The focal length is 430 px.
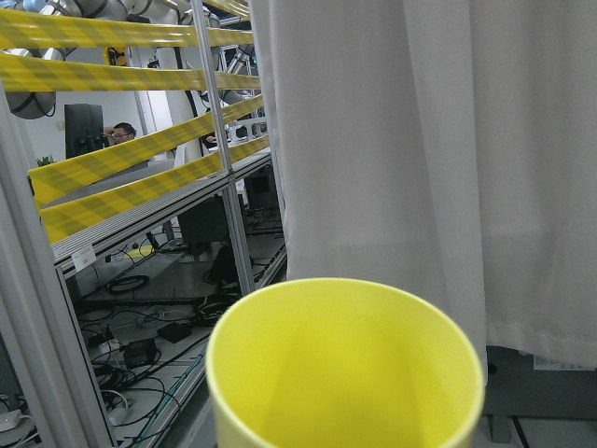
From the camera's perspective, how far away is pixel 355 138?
0.821 m

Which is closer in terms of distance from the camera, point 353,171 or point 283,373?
point 283,373

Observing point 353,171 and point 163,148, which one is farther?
point 163,148

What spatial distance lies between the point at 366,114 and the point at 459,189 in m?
0.224

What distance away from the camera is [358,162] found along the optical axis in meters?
0.830

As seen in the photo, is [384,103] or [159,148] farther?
[159,148]

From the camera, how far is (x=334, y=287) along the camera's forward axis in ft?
0.489

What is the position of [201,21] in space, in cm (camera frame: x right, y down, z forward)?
(-44.4, -92.8, 197.0)

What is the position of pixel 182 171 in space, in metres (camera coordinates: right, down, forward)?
(-0.479, -0.225, 1.785)

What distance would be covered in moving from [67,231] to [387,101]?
0.906 m

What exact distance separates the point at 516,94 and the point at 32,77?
1123 mm

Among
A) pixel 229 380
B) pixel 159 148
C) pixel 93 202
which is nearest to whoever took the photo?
pixel 229 380

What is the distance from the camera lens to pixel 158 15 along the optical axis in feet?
6.071

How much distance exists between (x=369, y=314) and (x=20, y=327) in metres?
0.245

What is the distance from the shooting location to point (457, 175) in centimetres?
70.1

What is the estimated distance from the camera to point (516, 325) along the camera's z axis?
0.852m

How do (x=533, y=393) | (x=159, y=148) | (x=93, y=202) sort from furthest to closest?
(x=159, y=148)
(x=93, y=202)
(x=533, y=393)

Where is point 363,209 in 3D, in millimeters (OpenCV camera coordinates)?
(127, -32, 850)

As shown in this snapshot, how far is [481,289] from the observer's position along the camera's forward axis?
0.753 meters

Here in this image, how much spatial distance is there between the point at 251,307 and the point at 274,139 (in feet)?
2.362

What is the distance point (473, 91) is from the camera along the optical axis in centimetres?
68.8

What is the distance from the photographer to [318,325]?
152 millimetres

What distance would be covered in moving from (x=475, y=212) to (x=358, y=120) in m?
0.267
